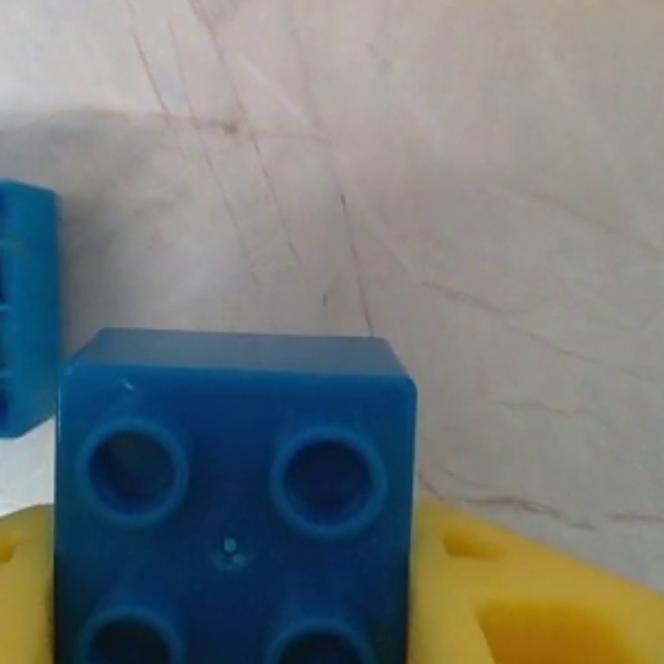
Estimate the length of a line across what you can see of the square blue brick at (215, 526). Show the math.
True span ≈ 3.0 cm
Edge pixels: (55, 521), (412, 533)
Span in pixels = √((412 - 55)² + (533 - 521)²) = 357 px
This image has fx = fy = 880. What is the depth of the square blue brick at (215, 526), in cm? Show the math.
Depth = focal length × true span / span in pixels = 880 × 3.0 / 357 = 7.4 cm
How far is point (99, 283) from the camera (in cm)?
13.0
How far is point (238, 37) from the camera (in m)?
0.129
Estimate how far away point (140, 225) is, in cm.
13.0
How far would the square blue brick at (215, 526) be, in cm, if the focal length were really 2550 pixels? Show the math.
Depth = focal length × true span / span in pixels = 2550 × 3.0 / 357 = 21.4 cm
